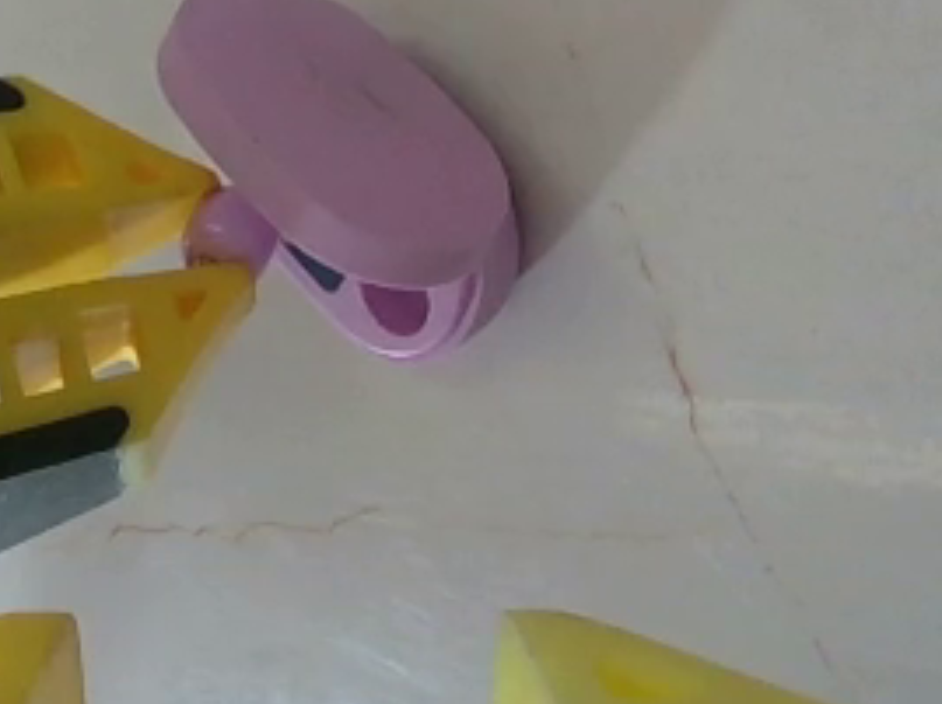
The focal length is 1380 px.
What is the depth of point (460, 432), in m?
0.246
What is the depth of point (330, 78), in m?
0.203
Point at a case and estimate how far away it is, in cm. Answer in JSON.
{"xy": [365, 190], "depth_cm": 18.9}
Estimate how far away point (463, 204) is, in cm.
19.6
